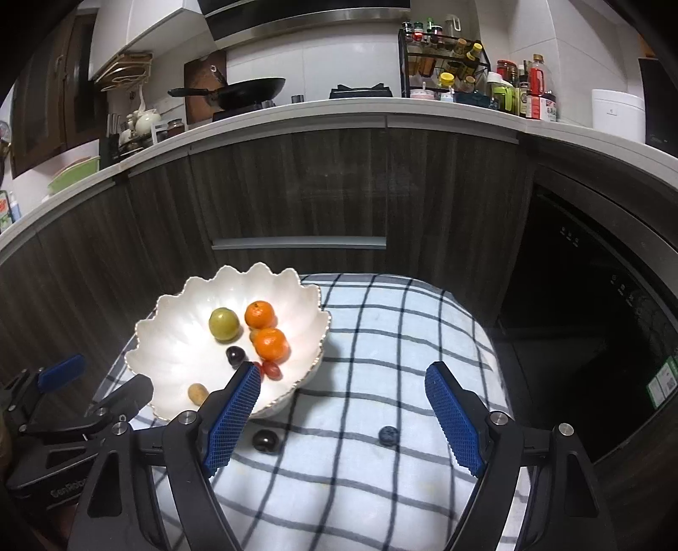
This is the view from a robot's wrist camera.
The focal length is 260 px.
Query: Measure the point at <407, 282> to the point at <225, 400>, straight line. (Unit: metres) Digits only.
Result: 0.408
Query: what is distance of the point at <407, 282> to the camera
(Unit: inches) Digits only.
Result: 17.9
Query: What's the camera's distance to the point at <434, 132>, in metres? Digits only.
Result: 0.526
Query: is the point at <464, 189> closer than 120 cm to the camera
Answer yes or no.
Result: Yes
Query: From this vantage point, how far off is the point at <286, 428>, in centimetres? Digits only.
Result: 25.7
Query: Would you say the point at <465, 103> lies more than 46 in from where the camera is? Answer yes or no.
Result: No
